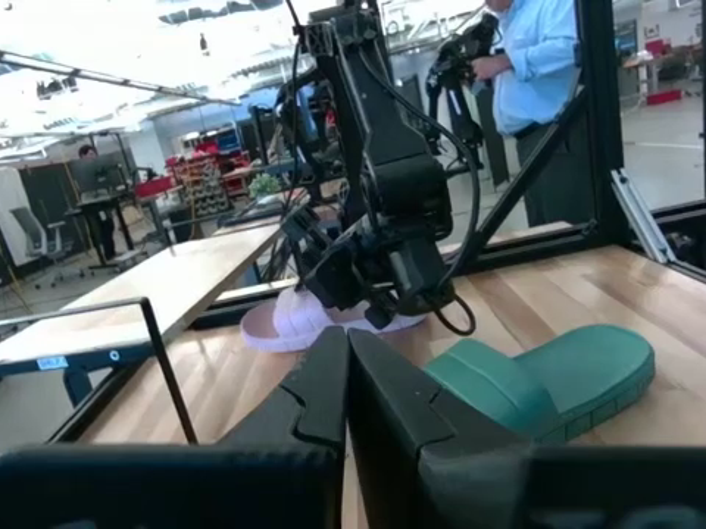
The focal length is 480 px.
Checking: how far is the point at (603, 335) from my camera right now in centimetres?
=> Maybe 44.5 cm.
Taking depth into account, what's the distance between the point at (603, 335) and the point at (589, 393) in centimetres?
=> I get 8.3 cm.
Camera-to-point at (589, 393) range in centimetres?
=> 38.3 cm or so.
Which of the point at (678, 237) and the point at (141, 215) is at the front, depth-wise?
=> The point at (678, 237) is in front.
